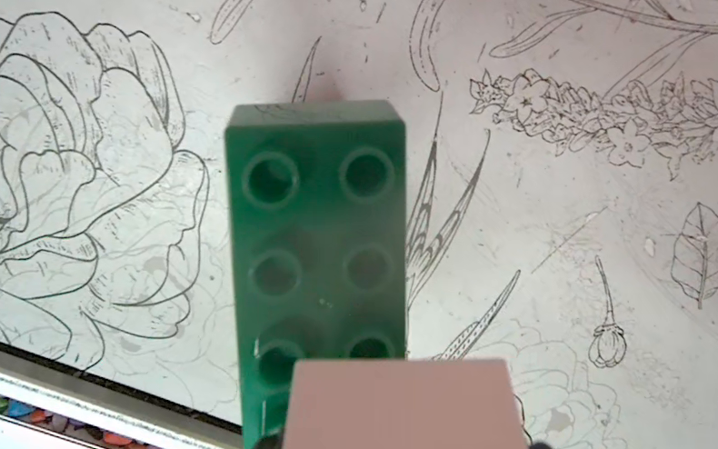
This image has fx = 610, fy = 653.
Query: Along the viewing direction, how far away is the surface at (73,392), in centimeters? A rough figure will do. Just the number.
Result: 27
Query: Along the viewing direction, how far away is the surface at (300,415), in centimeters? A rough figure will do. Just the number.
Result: 9
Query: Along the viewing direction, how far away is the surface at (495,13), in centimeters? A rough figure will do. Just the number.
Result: 23
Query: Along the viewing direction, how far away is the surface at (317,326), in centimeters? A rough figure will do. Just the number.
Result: 12
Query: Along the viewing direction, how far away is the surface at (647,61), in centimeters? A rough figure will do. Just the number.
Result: 24
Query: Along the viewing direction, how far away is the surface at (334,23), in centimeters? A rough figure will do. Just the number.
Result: 23
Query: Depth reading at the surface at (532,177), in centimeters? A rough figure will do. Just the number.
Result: 26
